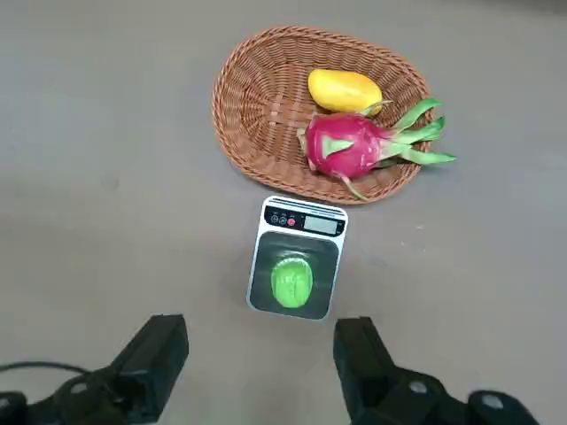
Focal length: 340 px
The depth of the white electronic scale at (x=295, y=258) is 591 millimeters.
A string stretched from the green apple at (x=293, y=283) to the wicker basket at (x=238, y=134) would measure 262 millimeters.
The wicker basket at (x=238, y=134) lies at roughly 574 millimeters from the camera.
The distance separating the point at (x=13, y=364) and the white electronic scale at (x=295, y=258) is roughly 580 millimeters.
